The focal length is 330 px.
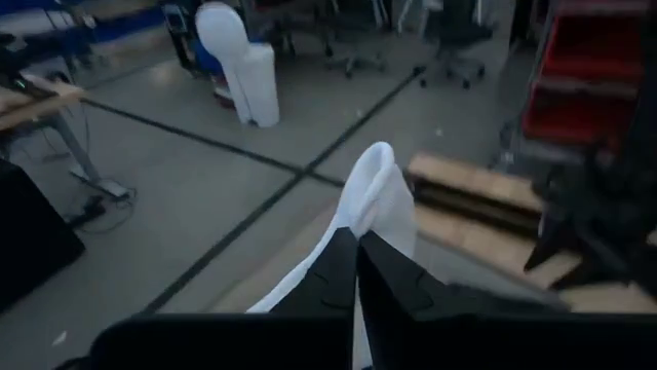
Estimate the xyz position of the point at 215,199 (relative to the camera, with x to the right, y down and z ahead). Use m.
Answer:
(-0.703, 0.069, 2.010)

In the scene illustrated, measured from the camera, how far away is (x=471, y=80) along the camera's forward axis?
299.9 centimetres

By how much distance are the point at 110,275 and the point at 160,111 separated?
1.964m

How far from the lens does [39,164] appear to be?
98.55 inches

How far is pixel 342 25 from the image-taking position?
11.258ft

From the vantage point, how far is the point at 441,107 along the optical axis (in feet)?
8.801

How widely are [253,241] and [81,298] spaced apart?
81.1 centimetres

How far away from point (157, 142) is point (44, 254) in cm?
127.0

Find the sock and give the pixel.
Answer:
(379, 195)

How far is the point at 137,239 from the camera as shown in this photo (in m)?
1.795

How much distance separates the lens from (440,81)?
3060mm

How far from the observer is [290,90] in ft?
10.449

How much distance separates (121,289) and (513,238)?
165.4 cm

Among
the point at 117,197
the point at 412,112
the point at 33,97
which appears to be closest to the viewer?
the point at 33,97

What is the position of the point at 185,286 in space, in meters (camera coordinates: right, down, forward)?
(-0.671, 0.449, 1.522)

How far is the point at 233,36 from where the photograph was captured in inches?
85.57

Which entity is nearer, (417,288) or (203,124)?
(417,288)

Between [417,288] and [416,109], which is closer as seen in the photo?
[417,288]
